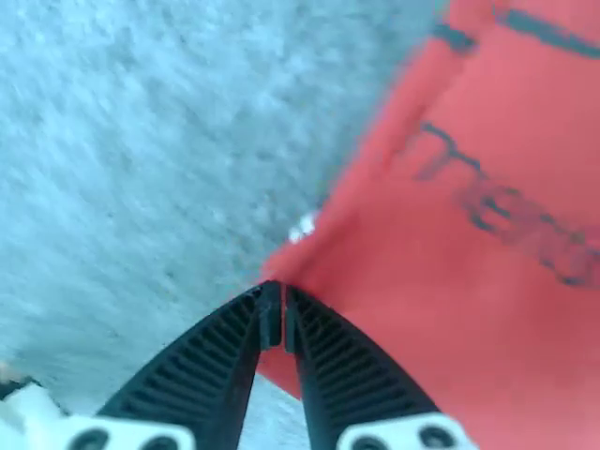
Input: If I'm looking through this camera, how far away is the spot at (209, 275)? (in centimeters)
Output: 17
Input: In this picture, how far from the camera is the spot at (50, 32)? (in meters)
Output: 0.13
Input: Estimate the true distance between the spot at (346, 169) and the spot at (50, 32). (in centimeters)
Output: 10
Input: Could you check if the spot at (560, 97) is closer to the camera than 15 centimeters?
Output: yes
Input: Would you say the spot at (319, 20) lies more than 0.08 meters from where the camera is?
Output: yes
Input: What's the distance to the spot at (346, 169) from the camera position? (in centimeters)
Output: 13
